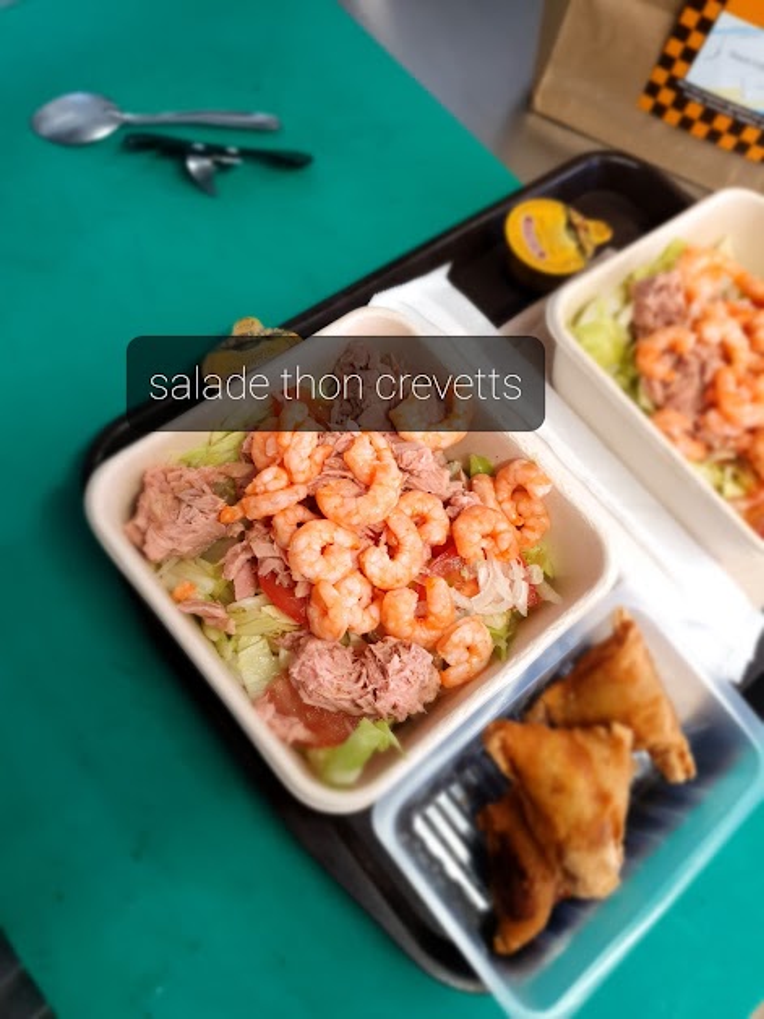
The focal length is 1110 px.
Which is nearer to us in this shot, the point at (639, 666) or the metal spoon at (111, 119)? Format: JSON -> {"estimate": "point at (639, 666)"}
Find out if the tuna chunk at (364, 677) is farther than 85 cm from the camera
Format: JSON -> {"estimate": false}
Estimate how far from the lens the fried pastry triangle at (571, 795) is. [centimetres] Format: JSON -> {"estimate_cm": 49.6}
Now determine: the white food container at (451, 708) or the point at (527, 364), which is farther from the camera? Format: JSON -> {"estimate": "point at (527, 364)"}
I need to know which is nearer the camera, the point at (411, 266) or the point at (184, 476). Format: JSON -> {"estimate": "point at (184, 476)"}
